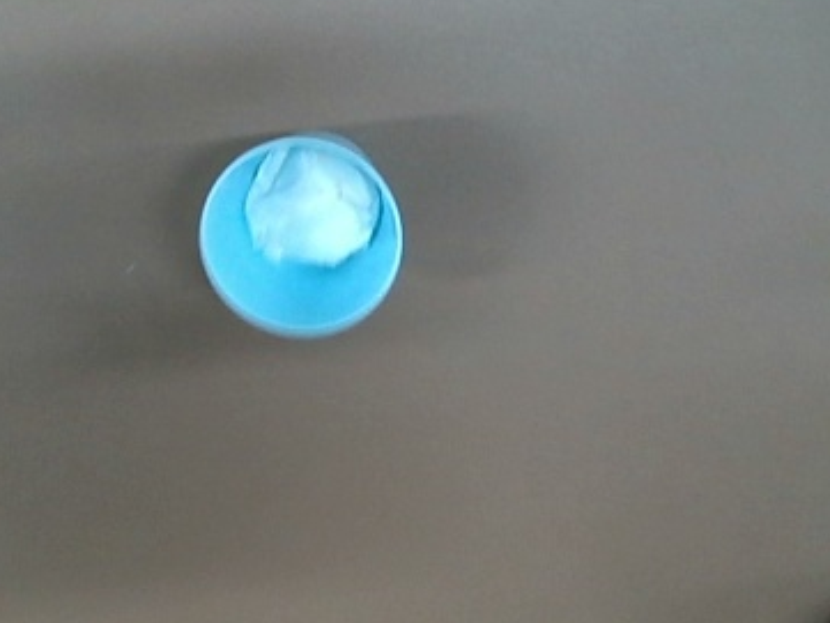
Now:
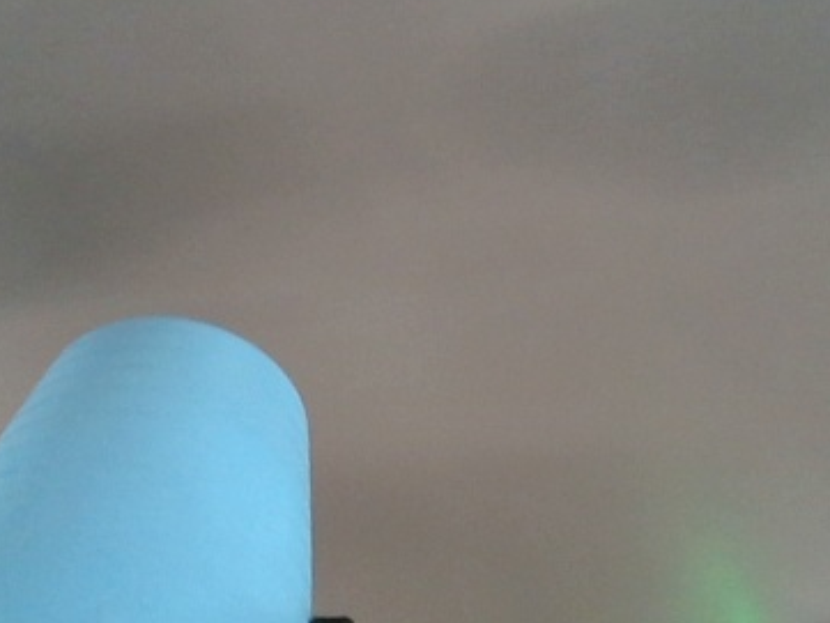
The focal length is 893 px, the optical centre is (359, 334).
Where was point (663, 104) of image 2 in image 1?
[75, 419]
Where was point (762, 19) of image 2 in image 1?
[125, 370]
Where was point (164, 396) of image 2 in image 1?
out of view
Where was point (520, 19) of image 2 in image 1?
out of view
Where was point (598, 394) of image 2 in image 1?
out of view
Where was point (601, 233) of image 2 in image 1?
[54, 507]
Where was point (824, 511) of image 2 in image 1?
out of view
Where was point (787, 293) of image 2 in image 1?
[202, 569]
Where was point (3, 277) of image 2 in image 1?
out of view
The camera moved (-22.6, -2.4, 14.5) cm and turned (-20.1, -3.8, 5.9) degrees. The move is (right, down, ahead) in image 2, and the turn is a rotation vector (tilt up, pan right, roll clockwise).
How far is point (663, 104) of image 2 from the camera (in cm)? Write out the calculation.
Same point in image 1: (75, 419)
Lens distortion: small
Without the rotation = (75, 419) rotated by (20.1, 3.8, -5.9) degrees = (128, 129)
Disparity in x = 128 - 663 = -535 px
Pixels from centre = 128 - 359 = -231 px
Depth = (focal length * move right - pixels from centre * move ahead) / disparity = (893 * (-22.6) - (-231) * 14.5) / (-535) = (-20181.8 - (-3349.5)) / (-535) = -16832.3 / (-535) = 31.5 cm
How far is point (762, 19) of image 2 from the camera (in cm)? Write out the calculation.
Same point in image 1: (125, 370)
Lens distortion: small
Without the rotation = (125, 370) rotated by (20.1, 3.8, -5.9) degrees = (167, 72)
Disparity in x = 167 - 762 = -595 px
Pixels from centre = 167 - 359 = -192 px
Depth = (focal length * move right - pixels from centre * move ahead) / disparity = (893 * (-22.6) - (-192) * 14.5) / (-595) = (-20181.8 - (-2784)) / (-595) = -17397.8 / (-595) = 29.2 cm
